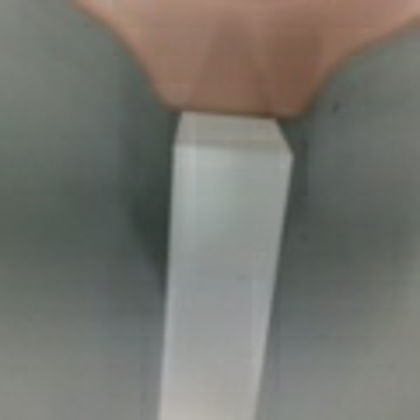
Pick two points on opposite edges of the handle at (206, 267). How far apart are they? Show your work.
Actual size: about 1.8 cm
Opposite edges: (170, 265), (275, 271)
Apparent size = sqrt((275 - 170)^2 + (271 - 265)^2) = 105 px
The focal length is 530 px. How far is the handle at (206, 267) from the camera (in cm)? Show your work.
Depth = focal length * actual size / apparent size = 530 * 1.8 / 105 = 9.1 cm
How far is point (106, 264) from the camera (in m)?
0.139
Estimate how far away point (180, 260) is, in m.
0.091
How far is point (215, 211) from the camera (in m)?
0.088
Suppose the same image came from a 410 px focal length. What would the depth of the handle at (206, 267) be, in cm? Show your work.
Depth = focal length * actual size / apparent size = 410 * 1.8 / 105 = 7.0 cm
